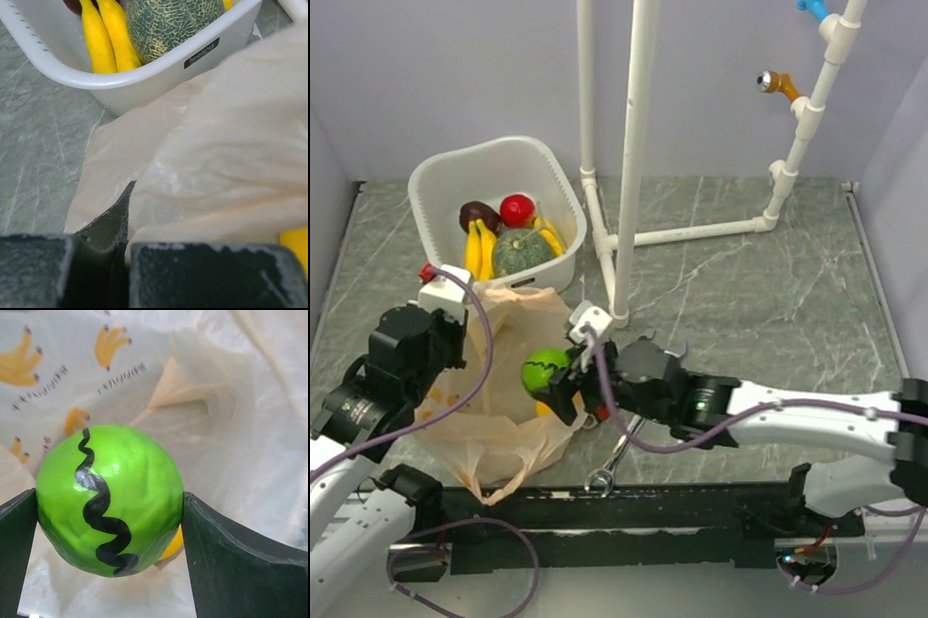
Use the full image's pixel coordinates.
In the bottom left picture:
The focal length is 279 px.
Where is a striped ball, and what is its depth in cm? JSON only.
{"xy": [109, 499], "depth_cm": 11.8}
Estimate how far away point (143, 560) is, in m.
0.13
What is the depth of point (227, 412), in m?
0.38
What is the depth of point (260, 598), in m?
0.06
